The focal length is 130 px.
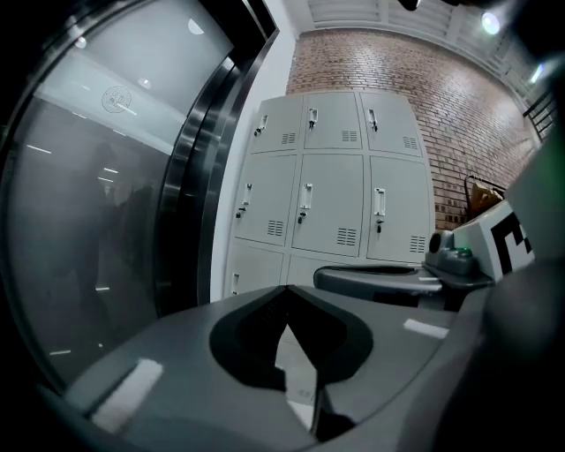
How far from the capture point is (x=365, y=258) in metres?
0.442

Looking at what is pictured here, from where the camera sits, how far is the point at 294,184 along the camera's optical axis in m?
0.561

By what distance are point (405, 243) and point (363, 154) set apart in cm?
39.3

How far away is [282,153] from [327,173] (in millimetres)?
242

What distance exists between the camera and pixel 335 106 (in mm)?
530

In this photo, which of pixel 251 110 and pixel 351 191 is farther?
pixel 251 110

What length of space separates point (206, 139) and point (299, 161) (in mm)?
483

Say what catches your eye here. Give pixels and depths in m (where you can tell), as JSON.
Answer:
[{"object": "brick wall", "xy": [458, 114]}, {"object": "lockers", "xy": [330, 190], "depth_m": 0.509}]

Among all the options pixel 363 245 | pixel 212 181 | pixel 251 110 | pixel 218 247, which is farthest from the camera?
pixel 251 110

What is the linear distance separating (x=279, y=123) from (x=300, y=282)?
0.803m

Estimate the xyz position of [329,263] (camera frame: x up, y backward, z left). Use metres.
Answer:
(-0.149, -0.481, -0.176)

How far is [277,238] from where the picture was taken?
0.560 meters

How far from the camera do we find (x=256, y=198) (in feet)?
2.015

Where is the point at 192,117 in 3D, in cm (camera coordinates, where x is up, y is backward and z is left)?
(58.4, -52.6, 49.3)

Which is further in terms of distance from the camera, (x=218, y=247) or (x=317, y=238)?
(x=218, y=247)

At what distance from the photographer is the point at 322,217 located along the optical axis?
1.670ft

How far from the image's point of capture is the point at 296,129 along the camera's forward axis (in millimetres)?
587

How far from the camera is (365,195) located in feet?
1.520
